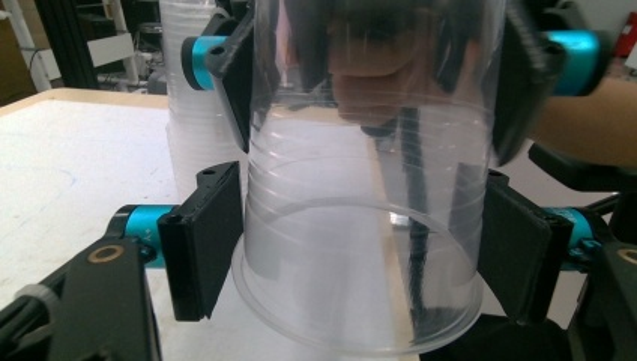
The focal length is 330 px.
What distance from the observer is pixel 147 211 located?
0.297ft

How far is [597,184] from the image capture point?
0.346 meters

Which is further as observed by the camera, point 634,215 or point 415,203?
point 634,215

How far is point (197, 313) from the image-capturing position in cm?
8.5

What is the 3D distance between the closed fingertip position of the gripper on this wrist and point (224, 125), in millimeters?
137

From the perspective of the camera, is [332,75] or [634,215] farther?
[634,215]

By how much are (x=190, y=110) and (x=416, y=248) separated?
0.179 metres

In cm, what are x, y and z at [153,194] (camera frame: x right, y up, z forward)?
(-16.2, -1.4, 31.9)

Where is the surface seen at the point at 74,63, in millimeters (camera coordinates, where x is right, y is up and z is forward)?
(-897, 428, 1187)

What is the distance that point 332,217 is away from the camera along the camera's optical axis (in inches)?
3.32

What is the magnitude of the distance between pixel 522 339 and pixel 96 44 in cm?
272.2

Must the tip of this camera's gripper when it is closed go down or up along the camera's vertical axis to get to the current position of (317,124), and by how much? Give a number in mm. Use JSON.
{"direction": "up", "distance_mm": 21}

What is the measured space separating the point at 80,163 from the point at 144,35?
9.729ft

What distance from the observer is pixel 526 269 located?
8.0 cm

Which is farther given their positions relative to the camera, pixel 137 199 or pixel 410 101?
pixel 137 199

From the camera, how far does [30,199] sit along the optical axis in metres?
0.300

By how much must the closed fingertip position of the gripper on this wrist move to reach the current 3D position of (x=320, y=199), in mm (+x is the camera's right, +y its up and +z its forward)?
(-9, 3, -30)

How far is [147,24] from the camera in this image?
271.6 centimetres

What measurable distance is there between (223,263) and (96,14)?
3.254 m

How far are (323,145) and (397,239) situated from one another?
0.031 meters

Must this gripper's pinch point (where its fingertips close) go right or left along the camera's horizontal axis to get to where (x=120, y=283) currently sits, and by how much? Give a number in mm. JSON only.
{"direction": "left", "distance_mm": 47}

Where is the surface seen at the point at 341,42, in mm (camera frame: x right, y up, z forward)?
(5, 30, 71)

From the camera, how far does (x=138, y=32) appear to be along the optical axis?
2733 millimetres

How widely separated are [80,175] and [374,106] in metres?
0.371

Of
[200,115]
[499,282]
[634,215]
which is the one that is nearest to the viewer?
[499,282]

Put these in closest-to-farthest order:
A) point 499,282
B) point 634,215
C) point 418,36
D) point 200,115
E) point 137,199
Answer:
point 418,36
point 499,282
point 200,115
point 137,199
point 634,215

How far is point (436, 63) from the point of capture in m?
0.073
